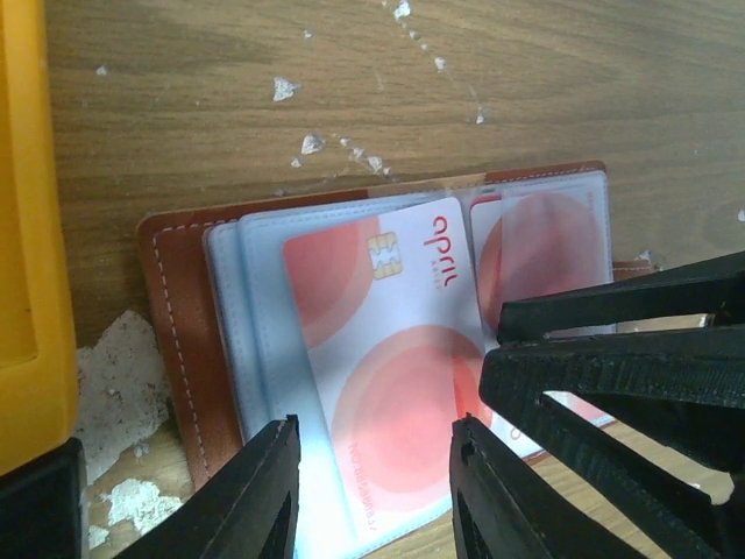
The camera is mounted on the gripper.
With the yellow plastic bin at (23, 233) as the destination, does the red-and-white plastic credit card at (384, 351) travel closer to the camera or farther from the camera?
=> Closer.
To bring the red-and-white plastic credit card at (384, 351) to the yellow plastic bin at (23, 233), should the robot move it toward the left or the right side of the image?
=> Left.
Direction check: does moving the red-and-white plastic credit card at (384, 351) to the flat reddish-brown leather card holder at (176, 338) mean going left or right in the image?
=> Left.
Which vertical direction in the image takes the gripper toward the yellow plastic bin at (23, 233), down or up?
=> Up.
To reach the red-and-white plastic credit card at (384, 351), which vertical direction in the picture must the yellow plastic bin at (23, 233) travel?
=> Down.
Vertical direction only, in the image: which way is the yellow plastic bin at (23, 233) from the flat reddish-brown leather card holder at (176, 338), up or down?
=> Up.
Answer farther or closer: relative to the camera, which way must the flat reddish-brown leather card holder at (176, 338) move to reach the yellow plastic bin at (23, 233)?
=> Closer.
